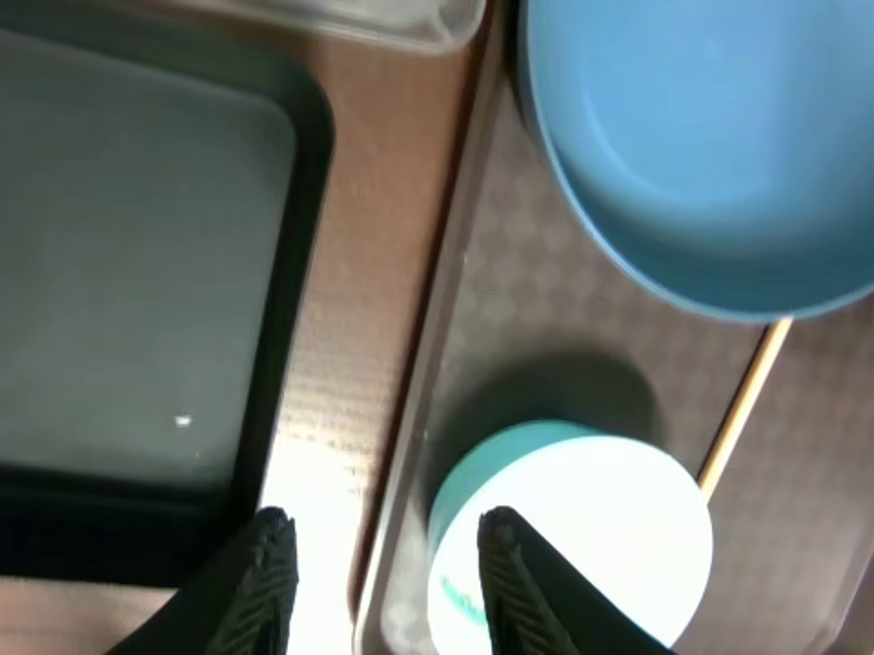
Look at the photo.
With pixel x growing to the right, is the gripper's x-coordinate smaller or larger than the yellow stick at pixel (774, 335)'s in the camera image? smaller
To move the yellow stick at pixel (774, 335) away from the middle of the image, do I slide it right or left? right
